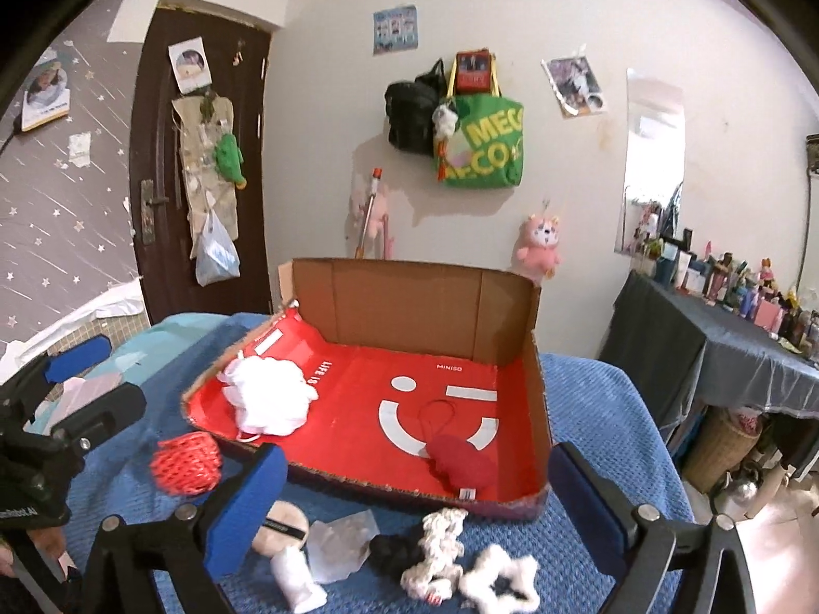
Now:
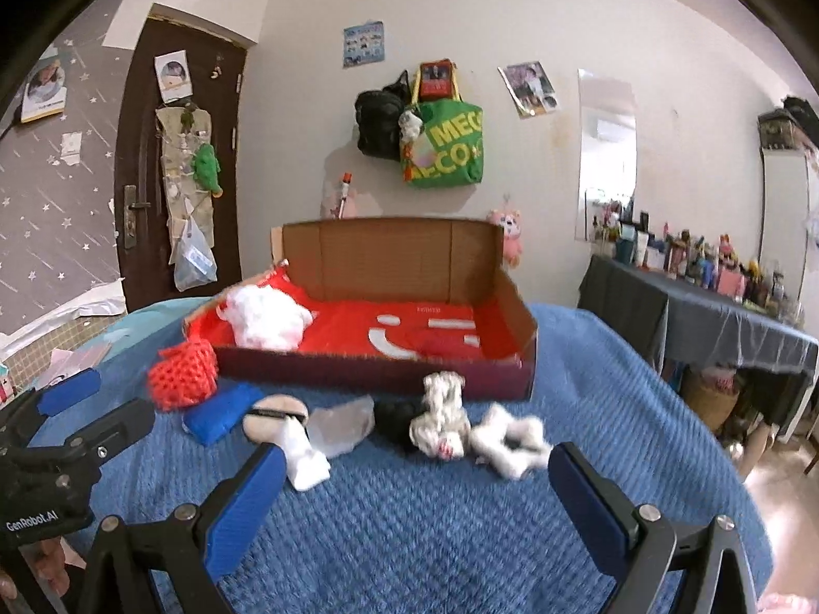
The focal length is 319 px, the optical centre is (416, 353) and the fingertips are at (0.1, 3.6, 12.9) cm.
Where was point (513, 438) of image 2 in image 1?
[503, 581]
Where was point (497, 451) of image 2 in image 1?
[483, 601]
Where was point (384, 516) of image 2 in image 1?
out of view
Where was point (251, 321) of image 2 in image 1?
[250, 407]
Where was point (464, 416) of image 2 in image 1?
[460, 554]
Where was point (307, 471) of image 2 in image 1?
[305, 603]
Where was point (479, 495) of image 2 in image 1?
out of view
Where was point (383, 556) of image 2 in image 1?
out of view
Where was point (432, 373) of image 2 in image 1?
[433, 512]
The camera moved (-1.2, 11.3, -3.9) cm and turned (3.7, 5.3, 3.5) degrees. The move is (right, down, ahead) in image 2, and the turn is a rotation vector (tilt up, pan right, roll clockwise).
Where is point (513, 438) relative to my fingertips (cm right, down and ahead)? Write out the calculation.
In image 1: (503, 581)
Lens distortion: too large to triangulate
Depth ~ 22.0 cm
Right of the camera ~ 7.1 cm
Down from the camera ~ 6.2 cm
From the fingertips = (right, down, depth) - fingertips = (7.1, 6.2, 22.0) - (0.1, 3.6, 12.9) = (7.0, 2.6, 9.1) cm
If I closed now, would that point be between the fingertips? no
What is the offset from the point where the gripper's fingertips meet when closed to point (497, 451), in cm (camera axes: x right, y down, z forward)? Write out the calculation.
In image 1: (483, 601)
Lens distortion: too large to triangulate
Depth ~ 19.8 cm
Right of the camera ~ 5.3 cm
Down from the camera ~ 6.4 cm
From the fingertips = (right, down, depth) - fingertips = (5.3, 6.4, 19.8) - (0.1, 3.6, 12.9) = (5.2, 2.8, 6.9) cm
If I closed now, would that point be between the fingertips? no
